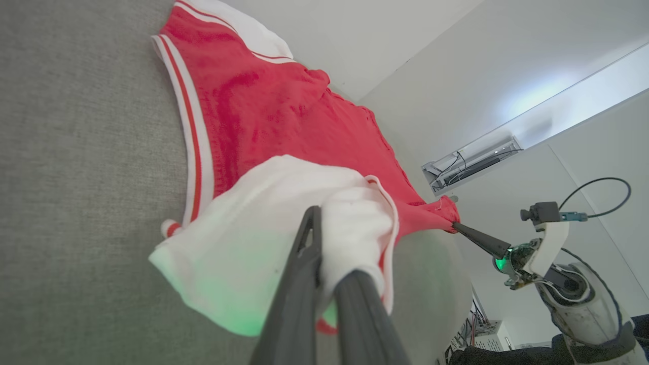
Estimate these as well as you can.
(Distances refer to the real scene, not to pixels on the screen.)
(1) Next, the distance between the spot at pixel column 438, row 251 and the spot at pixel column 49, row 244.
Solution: 50.9 cm
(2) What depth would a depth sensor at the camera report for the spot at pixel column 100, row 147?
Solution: 13.8 cm
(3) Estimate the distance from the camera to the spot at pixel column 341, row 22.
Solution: 58.5 cm
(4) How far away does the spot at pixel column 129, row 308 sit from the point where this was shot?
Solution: 11.8 cm
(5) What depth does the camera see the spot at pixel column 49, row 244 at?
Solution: 10.6 cm
